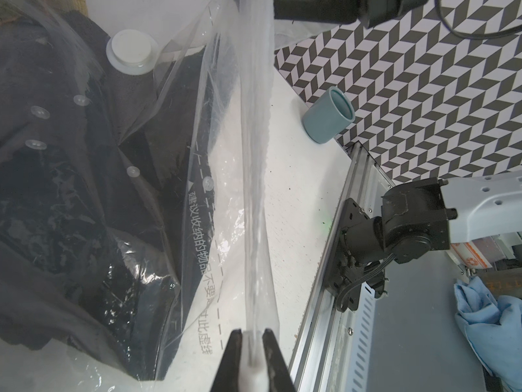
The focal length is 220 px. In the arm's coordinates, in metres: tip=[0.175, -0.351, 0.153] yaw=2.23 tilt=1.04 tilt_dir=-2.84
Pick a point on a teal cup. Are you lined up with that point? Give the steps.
Teal cup: pixel (326, 116)
Going straight down, the gripper lands at: (232, 328)
Gap right in the image: about 0.251 m
Gap up in the image: about 0.327 m
Image right, in the arm's axes = (cos(yaw), sin(yaw)) = (cos(2.23), sin(2.23)) = (-0.612, 0.790)
Image up, in the arm's axes = (-sin(yaw), cos(yaw)) = (-0.790, -0.612)
Move = gap right * image right + gap up * image up = 0.251 * (-0.612, 0.790) + 0.327 * (-0.790, -0.612) = (-0.412, -0.002) m
Target = tip + move = (0.175, -0.351) + (-0.412, -0.002) = (-0.237, -0.353) m
Length of the move = sqrt((-0.412)^2 + (-0.002)^2) = 0.412 m
Lined up (within 0.02 m)? 0.412 >= 0.02, so no
